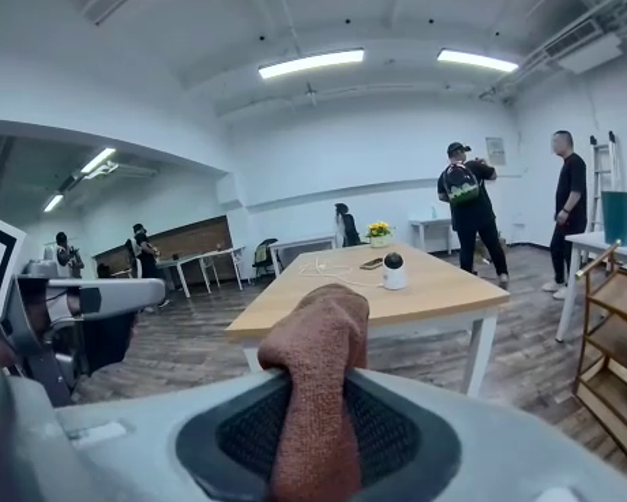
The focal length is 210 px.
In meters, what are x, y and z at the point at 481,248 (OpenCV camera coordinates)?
(3.062, -0.086, 3.113)

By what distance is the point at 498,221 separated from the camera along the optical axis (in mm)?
3190

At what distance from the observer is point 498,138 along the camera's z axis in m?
2.93

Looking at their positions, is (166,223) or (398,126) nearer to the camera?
(398,126)

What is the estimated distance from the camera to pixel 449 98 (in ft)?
9.79

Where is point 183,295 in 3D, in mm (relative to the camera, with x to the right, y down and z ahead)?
(-2701, 878, 3833)

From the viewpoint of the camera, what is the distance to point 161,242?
4.12 m

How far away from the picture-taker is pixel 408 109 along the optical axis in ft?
10.33

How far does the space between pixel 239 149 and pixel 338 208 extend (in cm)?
223.4

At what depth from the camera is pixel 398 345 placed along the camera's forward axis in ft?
4.57

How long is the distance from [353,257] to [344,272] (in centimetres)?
31.1

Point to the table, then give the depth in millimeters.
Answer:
(431, 295), 525 millimeters

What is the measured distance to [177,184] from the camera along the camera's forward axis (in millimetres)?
3891

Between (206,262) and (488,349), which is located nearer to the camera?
(488,349)

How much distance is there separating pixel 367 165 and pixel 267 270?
105.54 inches

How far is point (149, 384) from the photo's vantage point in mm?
1266

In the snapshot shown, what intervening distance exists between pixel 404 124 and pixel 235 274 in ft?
14.20

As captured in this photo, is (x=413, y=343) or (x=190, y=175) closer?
(x=413, y=343)
